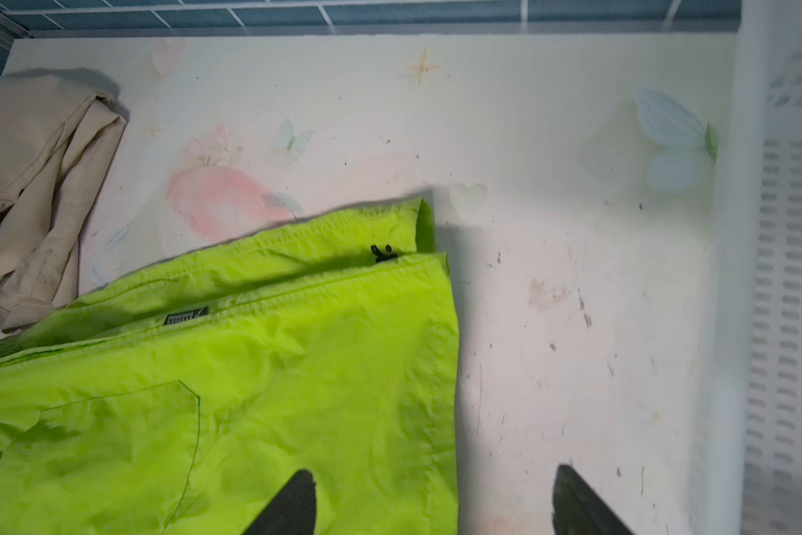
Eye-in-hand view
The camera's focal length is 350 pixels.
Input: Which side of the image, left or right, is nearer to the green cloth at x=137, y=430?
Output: left
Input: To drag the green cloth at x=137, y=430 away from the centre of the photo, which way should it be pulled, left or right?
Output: left
